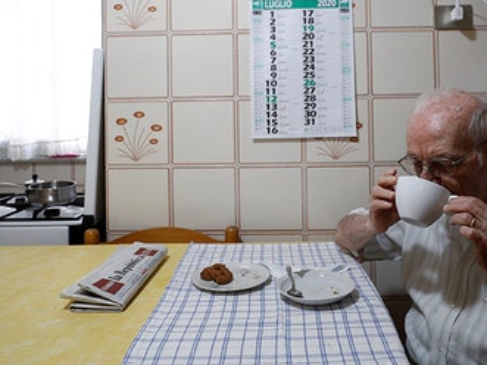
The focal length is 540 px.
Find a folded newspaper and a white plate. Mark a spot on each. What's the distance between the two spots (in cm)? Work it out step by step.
Folded newspaper: at (115, 278), depth ≈ 101.2 cm
White plate: at (239, 278), depth ≈ 108.3 cm
Offset in the image plane ≈ 22.2 cm
Depth offset = 108.3 − 101.2 = 7.1 cm
Distance = √(offset in the image plane² + depth offset²) = √(22.2² + 7.1²) = 23.3 cm
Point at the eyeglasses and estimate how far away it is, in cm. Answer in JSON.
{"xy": [436, 164], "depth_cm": 102.4}
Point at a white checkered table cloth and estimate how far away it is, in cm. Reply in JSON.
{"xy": [265, 320], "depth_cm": 90.4}
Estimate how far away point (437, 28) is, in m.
1.63
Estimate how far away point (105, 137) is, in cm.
168.7
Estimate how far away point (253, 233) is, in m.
1.68
